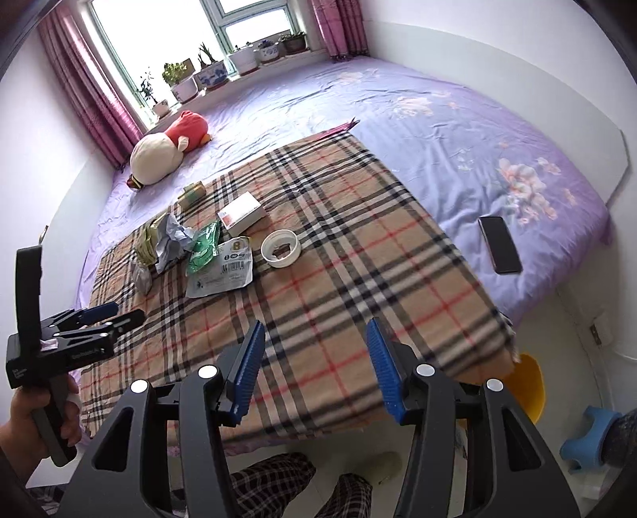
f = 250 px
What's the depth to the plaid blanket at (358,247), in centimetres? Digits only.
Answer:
22.8
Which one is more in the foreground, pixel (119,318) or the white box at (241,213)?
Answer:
pixel (119,318)
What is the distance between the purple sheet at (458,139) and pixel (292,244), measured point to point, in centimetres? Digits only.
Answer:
75.9
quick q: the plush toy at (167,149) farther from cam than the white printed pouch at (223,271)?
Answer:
Yes
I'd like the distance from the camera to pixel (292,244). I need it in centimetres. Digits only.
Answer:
24.8
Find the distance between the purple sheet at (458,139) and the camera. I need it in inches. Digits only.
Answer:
25.7
